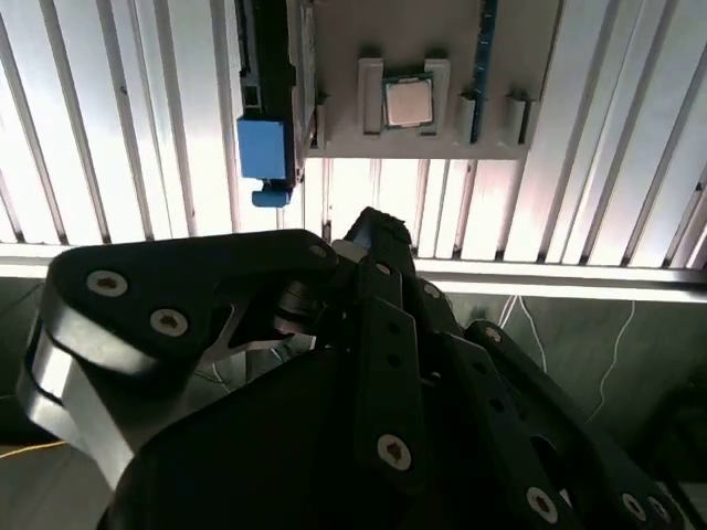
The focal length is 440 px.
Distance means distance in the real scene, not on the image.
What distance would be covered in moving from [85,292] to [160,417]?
0.023m

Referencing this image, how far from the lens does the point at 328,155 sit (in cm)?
35.1

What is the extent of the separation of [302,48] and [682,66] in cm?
29.8

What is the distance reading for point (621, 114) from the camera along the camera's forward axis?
13.47 inches

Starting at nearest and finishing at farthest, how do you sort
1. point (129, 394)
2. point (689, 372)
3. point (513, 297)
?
point (129, 394)
point (513, 297)
point (689, 372)

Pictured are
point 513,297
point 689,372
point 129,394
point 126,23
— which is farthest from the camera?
point 689,372

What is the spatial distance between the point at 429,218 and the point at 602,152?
0.493 ft

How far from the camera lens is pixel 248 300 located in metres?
0.098

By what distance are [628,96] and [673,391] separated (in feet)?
5.837

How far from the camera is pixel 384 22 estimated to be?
0.999 ft

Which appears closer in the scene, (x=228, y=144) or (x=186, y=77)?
(x=186, y=77)

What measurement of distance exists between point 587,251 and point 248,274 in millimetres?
395

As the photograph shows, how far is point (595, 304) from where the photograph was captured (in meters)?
1.456

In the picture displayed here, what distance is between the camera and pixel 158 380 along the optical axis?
0.069 metres

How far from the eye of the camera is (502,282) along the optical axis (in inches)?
16.38

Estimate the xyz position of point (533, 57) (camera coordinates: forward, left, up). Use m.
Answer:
(0.317, -0.133, 0.150)

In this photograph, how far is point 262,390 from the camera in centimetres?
7.3

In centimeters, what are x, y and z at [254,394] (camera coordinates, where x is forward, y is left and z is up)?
(7.1, 1.6, -2.1)

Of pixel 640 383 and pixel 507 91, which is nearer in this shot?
pixel 507 91

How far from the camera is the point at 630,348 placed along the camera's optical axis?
1.546 meters

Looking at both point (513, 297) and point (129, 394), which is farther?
point (513, 297)

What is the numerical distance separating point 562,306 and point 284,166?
58.13 inches

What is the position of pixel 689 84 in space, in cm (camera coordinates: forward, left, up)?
(33.2, -25.9, 13.7)
